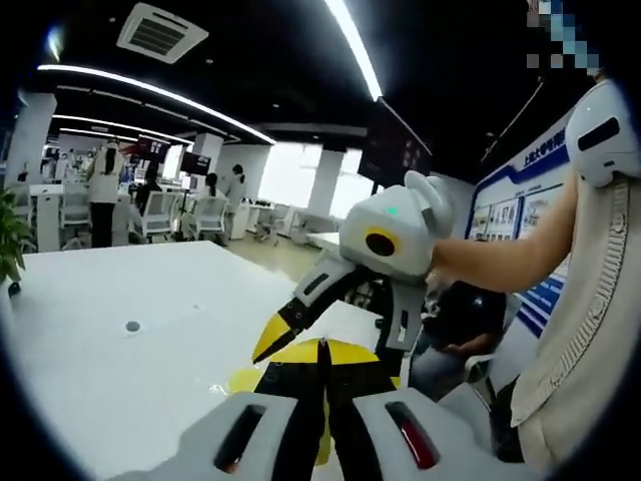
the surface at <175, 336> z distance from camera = 14.7 inches
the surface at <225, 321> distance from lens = 20.3 inches
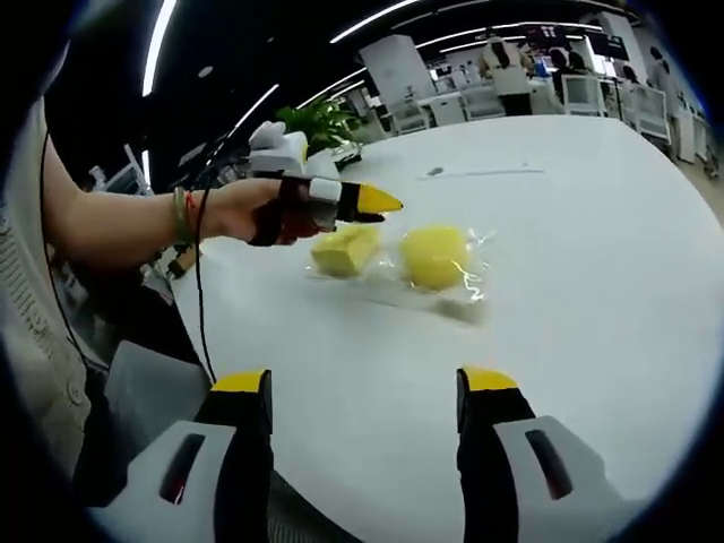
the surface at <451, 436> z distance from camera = 5.4 inches
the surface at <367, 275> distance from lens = 13.2 inches
